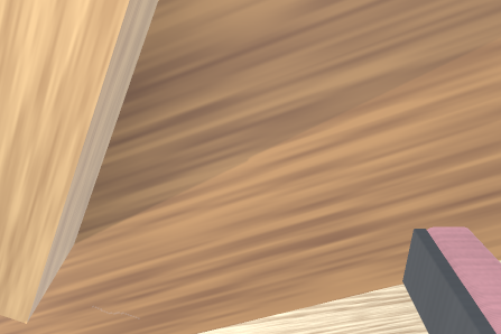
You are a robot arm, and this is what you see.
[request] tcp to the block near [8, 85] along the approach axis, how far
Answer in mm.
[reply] 21
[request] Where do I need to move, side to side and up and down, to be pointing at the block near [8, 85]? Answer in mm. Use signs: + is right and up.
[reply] -38, 28
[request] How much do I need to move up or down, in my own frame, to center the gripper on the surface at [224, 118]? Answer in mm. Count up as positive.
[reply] 7
